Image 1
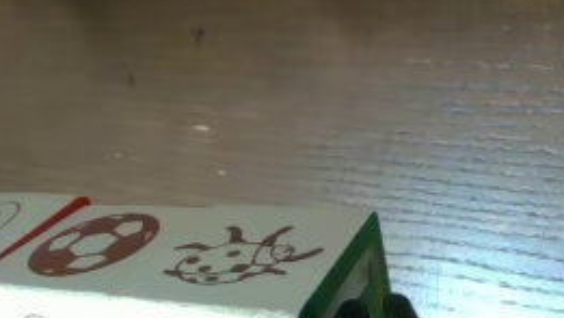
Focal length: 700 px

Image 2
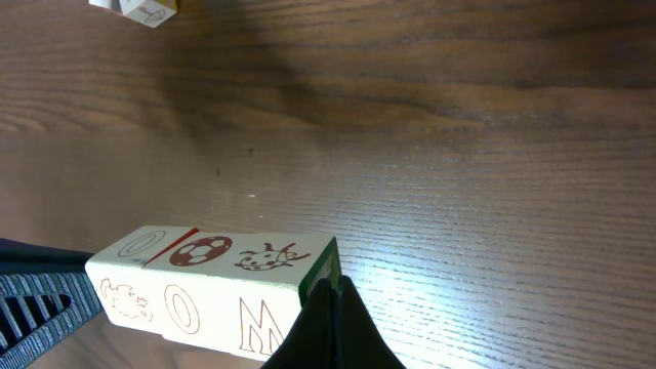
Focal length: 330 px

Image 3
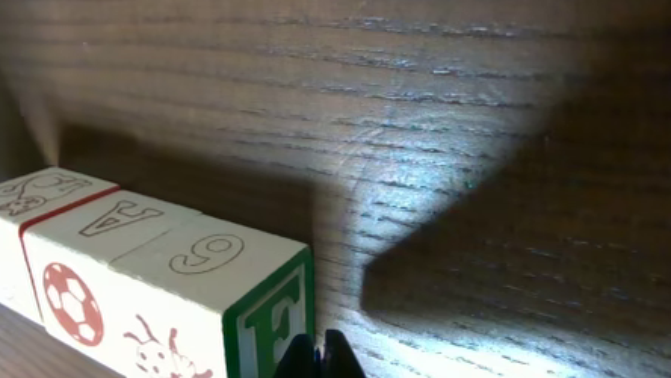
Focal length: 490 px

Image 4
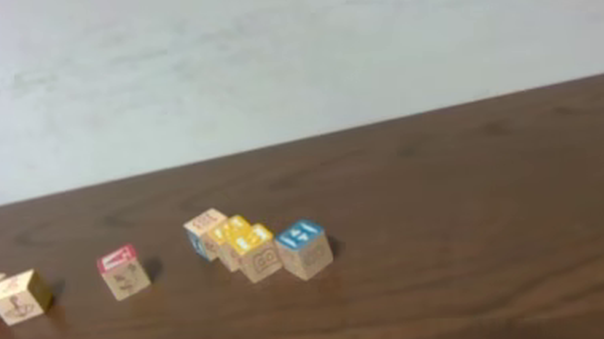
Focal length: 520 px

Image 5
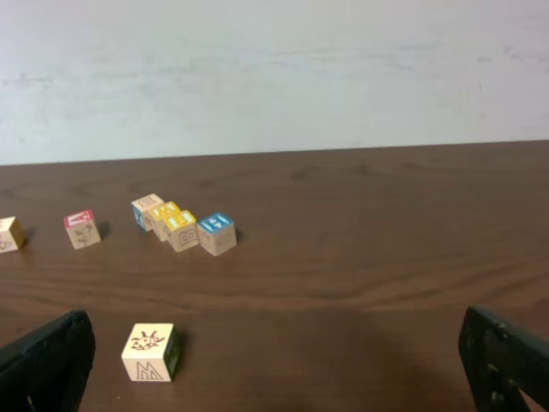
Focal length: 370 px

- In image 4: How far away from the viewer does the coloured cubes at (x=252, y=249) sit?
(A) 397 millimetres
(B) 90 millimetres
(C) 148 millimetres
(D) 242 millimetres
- (A) 397 millimetres
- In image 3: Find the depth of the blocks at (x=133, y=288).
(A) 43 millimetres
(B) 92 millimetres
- (B) 92 millimetres
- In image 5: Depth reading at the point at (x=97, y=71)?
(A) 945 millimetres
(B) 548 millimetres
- (B) 548 millimetres
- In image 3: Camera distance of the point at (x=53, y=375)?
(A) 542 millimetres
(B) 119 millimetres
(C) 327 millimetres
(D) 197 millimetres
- (D) 197 millimetres
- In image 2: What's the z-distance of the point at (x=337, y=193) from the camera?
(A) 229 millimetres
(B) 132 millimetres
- (A) 229 millimetres
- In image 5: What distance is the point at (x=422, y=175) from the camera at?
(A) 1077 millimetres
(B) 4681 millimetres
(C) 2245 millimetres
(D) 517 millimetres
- (D) 517 millimetres
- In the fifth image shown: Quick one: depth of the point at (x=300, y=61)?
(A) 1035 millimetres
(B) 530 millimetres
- (B) 530 millimetres
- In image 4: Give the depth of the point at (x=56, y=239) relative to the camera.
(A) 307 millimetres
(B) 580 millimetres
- (B) 580 millimetres
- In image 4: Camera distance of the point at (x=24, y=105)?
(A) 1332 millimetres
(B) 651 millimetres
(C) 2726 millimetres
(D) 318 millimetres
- (B) 651 millimetres
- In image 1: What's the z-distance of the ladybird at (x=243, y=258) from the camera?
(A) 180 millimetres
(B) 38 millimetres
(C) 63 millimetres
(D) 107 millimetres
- (D) 107 millimetres
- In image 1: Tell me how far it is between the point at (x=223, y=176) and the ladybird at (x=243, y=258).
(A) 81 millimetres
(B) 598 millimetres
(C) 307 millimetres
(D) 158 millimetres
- (D) 158 millimetres
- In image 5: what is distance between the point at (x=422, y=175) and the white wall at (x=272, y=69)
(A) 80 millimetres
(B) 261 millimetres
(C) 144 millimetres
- (B) 261 millimetres
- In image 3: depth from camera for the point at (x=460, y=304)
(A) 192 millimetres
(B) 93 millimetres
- (B) 93 millimetres
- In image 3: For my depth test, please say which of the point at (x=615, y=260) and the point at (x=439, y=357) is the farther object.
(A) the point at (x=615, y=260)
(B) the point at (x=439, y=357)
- (B) the point at (x=439, y=357)
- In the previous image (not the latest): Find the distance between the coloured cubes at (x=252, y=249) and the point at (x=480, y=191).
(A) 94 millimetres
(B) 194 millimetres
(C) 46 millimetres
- (B) 194 millimetres
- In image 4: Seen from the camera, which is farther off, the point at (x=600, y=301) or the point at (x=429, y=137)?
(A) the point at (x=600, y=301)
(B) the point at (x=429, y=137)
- (B) the point at (x=429, y=137)
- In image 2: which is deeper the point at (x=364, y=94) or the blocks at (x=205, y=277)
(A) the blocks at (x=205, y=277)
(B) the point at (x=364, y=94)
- (B) the point at (x=364, y=94)
